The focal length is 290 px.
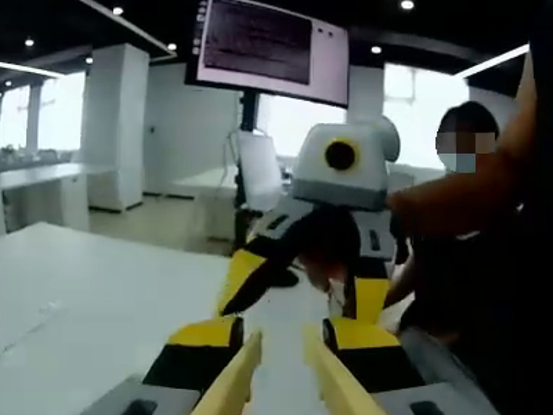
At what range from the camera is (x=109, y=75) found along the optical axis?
3.551 m

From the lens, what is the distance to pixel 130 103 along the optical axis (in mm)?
3857

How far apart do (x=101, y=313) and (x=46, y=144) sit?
5.732 metres

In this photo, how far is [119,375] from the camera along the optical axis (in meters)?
0.363

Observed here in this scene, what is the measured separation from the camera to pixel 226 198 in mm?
2327

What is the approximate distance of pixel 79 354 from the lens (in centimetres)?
37.9

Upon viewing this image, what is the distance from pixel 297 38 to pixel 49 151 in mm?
4646

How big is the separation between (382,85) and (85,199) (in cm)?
465.9

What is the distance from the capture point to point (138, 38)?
11.544 ft

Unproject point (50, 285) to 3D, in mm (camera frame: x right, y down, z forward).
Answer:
(-577, 208, 563)

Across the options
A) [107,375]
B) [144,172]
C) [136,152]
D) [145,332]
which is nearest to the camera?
[107,375]

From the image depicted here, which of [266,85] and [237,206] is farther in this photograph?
[237,206]

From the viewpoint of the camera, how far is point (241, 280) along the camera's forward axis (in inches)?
6.68

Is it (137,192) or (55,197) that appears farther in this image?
(137,192)

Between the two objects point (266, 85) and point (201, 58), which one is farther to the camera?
point (266, 85)

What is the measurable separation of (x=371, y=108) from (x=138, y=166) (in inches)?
152.99

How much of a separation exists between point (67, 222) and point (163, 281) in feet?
8.497

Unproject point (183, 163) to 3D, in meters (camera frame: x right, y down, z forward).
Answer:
(-1.590, -0.730, 4.765)

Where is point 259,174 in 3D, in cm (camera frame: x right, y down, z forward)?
(-6.1, -11.5, 103.3)

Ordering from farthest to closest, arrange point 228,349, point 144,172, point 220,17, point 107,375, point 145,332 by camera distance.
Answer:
point 144,172, point 220,17, point 145,332, point 107,375, point 228,349

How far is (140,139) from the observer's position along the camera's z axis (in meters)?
4.256

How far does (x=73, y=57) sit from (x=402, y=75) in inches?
225.59

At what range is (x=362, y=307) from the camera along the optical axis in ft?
0.502
